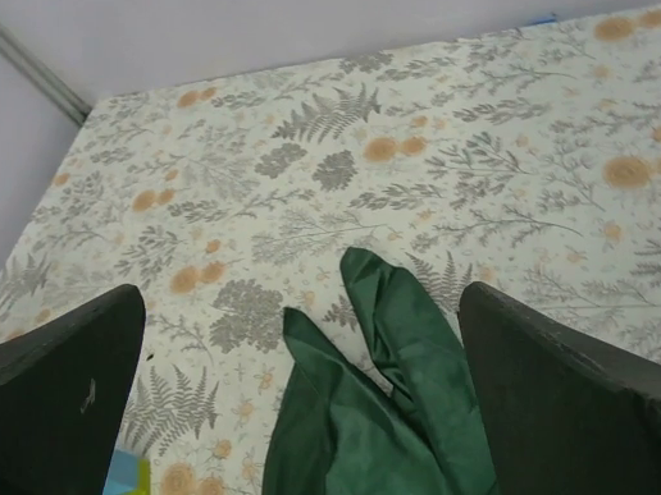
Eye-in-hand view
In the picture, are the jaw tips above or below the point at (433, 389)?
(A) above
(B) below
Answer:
A
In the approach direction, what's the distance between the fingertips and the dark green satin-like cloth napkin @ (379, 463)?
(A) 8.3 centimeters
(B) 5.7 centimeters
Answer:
B
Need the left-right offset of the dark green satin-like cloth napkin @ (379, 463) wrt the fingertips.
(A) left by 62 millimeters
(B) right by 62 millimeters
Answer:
B
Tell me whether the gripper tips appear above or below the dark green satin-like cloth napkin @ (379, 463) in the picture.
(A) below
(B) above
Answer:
B
